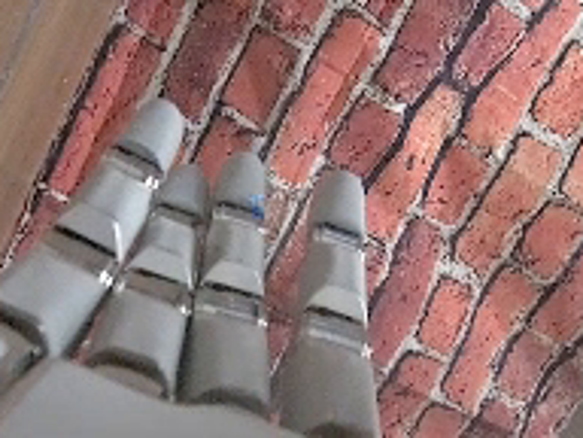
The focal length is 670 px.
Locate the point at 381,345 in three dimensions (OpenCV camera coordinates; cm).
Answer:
(11.3, 15.0, 85.0)

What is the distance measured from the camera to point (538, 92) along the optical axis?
804 millimetres

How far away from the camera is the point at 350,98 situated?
747 mm

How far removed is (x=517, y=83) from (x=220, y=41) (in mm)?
347

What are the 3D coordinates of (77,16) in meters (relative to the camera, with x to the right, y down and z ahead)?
(-0.188, -0.162, 0.601)

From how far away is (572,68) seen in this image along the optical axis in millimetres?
804

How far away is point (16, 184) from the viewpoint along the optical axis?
2.217ft

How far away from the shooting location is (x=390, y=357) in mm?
856

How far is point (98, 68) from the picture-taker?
0.773 meters

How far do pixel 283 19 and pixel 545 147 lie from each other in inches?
13.25

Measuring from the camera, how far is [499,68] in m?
0.779

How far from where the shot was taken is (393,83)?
0.742m

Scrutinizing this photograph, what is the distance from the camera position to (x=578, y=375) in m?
0.893

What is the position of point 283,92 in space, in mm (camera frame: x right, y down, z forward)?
(-9, -125, 745)
